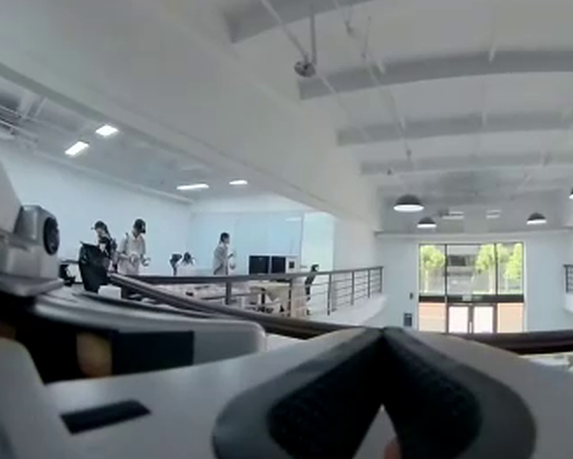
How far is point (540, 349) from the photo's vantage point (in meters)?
0.600

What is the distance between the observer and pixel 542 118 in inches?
110.64

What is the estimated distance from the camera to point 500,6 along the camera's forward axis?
159.0cm

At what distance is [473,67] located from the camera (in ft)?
8.181

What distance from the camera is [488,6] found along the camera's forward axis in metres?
1.663

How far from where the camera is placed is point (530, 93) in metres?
2.490

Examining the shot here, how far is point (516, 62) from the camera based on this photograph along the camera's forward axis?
214.6cm

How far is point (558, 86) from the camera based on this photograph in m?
2.113

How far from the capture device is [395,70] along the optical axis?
3.148 meters
